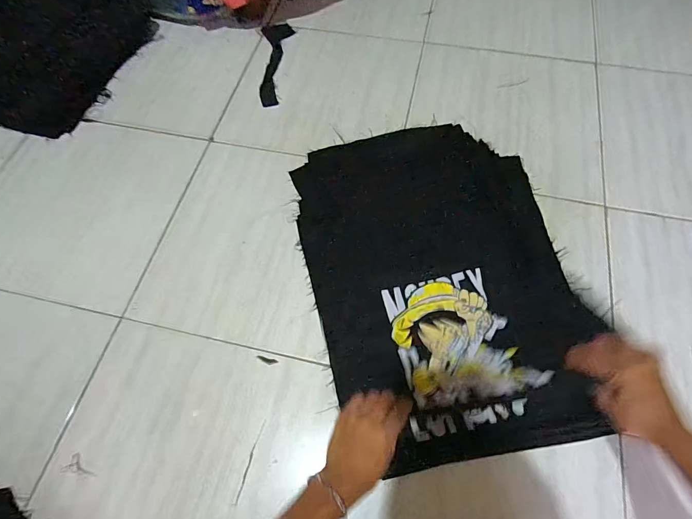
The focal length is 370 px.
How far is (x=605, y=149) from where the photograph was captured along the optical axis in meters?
0.768

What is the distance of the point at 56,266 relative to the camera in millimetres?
706

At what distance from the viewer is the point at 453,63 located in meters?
0.900

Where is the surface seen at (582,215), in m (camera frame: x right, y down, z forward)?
(0.439, -0.083, 0.691)

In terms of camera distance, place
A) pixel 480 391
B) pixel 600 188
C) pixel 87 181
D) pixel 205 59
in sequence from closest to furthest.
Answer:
pixel 480 391
pixel 600 188
pixel 87 181
pixel 205 59

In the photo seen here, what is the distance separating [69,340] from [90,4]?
29.19 inches

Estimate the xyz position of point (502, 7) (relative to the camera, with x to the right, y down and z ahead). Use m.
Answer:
(0.409, -0.656, 0.976)

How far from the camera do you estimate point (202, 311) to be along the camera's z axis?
0.642 m

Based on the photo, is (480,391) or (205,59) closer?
(480,391)

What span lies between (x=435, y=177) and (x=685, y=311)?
1.560ft

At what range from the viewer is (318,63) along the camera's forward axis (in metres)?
0.905

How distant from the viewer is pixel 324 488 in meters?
0.394

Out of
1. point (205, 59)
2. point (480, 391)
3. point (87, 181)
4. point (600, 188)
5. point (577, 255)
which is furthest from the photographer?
point (205, 59)

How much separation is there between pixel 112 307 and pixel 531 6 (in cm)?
118.6

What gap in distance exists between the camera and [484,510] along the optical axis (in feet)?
1.710

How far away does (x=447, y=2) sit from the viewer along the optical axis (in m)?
1.009

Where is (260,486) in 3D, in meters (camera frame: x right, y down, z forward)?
(-0.120, 0.319, 0.523)

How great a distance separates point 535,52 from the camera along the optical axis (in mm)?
911

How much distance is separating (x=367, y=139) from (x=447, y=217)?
0.813ft

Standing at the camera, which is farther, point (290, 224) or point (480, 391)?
point (290, 224)

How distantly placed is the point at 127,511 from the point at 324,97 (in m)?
0.837

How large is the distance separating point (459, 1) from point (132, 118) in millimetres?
886

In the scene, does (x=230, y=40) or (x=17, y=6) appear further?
(x=230, y=40)
